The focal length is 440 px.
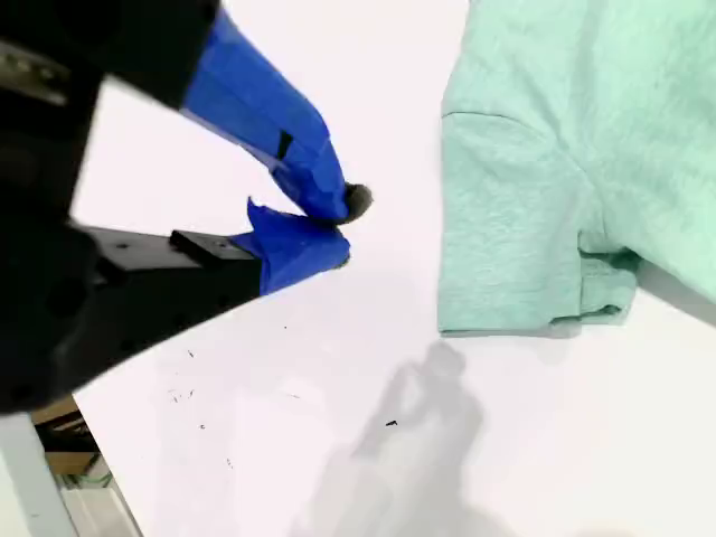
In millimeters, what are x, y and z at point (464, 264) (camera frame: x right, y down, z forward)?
(39, -4, 165)

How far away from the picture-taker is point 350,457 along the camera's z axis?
0.599 feet

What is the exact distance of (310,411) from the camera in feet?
0.640

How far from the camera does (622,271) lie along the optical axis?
0.452ft

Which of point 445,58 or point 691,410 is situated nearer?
point 691,410

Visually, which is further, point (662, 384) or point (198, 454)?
point (198, 454)

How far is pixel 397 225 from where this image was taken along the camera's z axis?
0.599 feet

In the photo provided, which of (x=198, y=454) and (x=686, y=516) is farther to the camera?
(x=198, y=454)

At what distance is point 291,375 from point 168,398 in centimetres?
8.7

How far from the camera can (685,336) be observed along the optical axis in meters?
0.128

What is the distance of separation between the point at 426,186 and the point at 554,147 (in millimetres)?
49

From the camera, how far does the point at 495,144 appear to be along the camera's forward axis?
15.8cm

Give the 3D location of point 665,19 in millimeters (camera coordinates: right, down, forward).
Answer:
(91, -77, 131)

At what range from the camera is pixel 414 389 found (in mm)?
171

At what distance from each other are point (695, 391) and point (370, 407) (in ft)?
0.358

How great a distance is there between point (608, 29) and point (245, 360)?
19.7 cm

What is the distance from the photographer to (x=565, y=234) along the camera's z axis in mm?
146

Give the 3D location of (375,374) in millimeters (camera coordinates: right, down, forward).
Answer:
(6, 41, 181)

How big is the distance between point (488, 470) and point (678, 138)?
12.1cm

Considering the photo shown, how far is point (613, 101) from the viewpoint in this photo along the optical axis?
13.8cm

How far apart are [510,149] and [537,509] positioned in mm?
121
